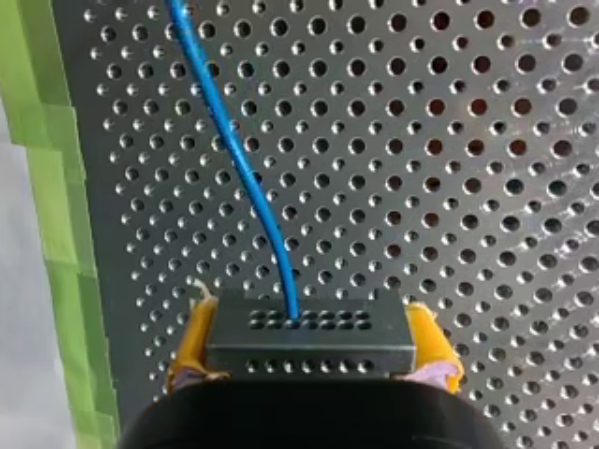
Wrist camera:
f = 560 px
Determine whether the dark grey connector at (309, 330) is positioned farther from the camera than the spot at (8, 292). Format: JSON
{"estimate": false}
